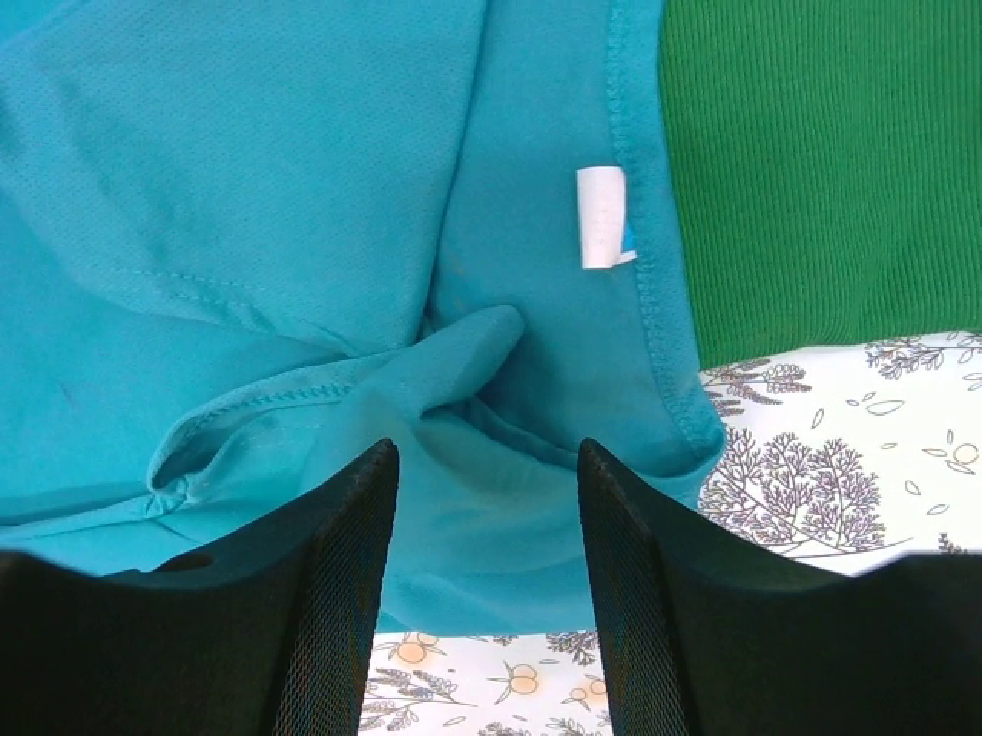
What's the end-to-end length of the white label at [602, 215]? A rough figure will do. 3 cm
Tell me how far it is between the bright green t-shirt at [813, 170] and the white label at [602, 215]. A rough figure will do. 6 cm
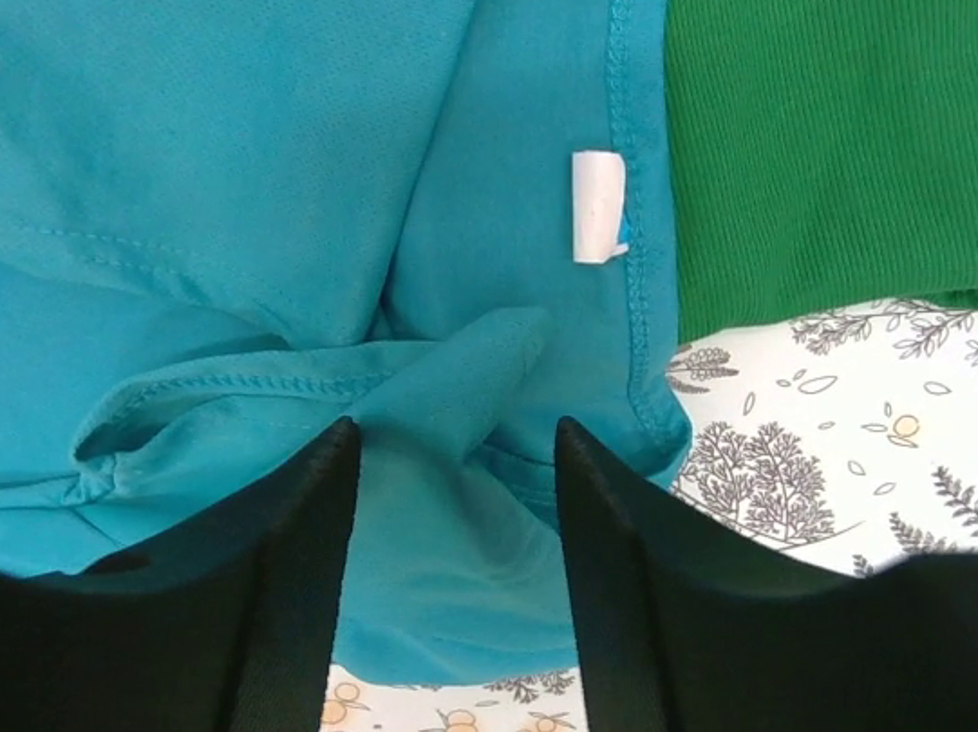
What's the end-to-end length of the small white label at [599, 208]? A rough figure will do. 3 cm
